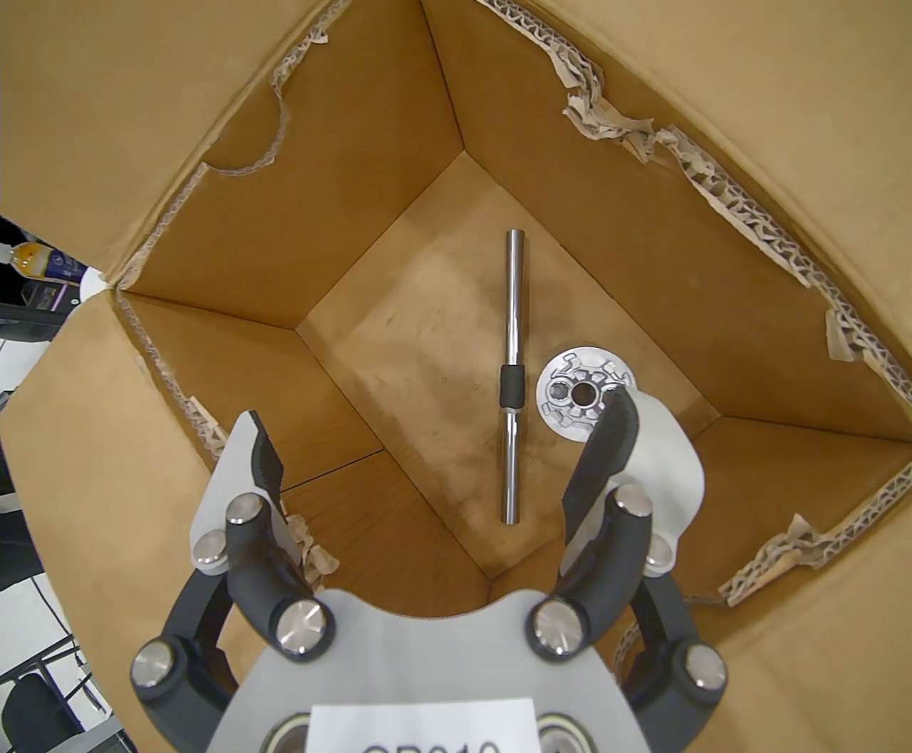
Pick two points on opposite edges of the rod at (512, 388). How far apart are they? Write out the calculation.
True size ≈ 22.4 cm
Endpoints: (512, 229), (512, 524)
Apparent size = 524 - 229 = 295 px
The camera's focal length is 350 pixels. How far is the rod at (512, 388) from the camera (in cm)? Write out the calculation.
Distance from the camera = focal length · true size / apparent size = 350 · 22.4 / 295 = 26.6 cm
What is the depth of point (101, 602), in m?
0.16
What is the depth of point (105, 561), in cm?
16.0
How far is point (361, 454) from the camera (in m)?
0.27
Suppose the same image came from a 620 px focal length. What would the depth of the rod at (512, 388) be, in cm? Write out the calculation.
Distance from the camera = focal length · true size / apparent size = 620 · 22.4 / 295 = 47.1 cm
